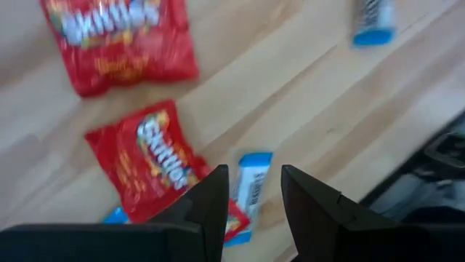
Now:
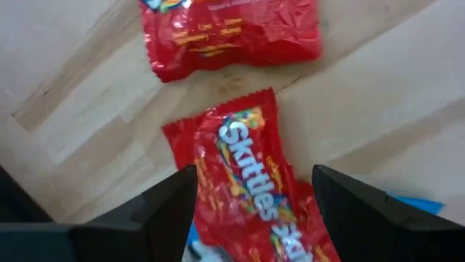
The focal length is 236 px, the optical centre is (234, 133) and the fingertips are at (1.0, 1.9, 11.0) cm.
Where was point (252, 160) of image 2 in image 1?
[164, 147]
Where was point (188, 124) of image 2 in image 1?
[109, 129]
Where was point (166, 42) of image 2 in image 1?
[86, 68]
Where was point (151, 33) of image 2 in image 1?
[72, 62]
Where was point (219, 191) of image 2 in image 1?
[142, 176]
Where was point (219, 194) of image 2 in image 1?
[142, 178]
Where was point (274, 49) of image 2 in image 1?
[169, 73]
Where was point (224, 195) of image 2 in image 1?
[146, 178]
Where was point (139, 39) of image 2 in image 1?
[56, 65]
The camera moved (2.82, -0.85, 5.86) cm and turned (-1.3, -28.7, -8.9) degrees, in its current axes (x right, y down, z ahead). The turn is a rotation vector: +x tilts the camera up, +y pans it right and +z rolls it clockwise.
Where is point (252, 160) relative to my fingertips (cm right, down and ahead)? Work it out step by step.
In image 1: (164, 147)
Lens distortion: small
With the camera's turn undone = (164, 147) rotated by (1.3, 28.7, 8.9) degrees = (284, 140)
Parallax in x = 284 - 252 = 32 px
Pixels from centre = 284 - 234 = 50 px
Depth = (focal length * move right - pixels from centre * move ahead) / parallax = (236 * 2.82 - 50 * 5.86) / 32 = (665.52 - 293) / 32 = 372.52 / 32 = 11.6 cm
Right of the camera = (x - centre x) * depth / focal length = (252 - 234) * 11.6 / 236 = 0.9 cm
Down from the camera = (y - centre y) * depth / focal length = (160 - 133) * 11.6 / 236 = 1.3 cm
From the fingertips = (right, down, depth) - fingertips = (0.9, 1.3, 11.6) - (1.0, 1.9, 11.0) = (-0.1, -0.6, 0.6) cm
Is that point where the fingertips would close? maybe
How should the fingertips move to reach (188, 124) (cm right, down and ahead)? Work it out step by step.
In image 1: (109, 129)
Lens distortion: small
With the camera's turn undone = (109, 129) rotated by (1.3, 28.7, 8.9) degrees = (239, 116)
Parallax in x = 239 - 188 = 51 px
Pixels from centre = 239 - 234 = 5 px
Depth = (focal length * move right - pixels from centre * move ahead) / parallax = (236 * 2.82 - 5 * 5.86) / 51 = (665.52 - 29.3) / 51 = 636.22 / 51 = 12.5 cm
Right of the camera = (x - centre x) * depth / focal length = (188 - 234) * 12.5 / 236 = -2.4 cm
Down from the camera = (y - centre y) * depth / focal length = (124 - 133) * 12.5 / 236 = -0.5 cm
From the fingertips = (right, down, depth) - fingertips = (-2.4, -0.5, 12.5) - (1.0, 1.9, 11.0) = (-3.4, -2.4, 1.5) cm
Is that point where the fingertips would close? no
